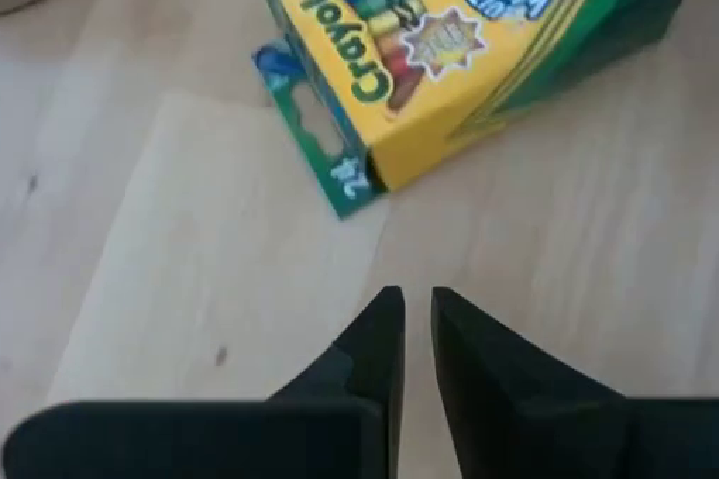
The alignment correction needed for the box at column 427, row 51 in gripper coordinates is 0.003 m right and 0.059 m up.
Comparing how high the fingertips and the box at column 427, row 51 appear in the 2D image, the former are lower.
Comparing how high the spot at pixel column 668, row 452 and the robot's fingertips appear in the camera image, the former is lower.
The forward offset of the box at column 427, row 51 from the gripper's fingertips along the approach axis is 0.034 m.
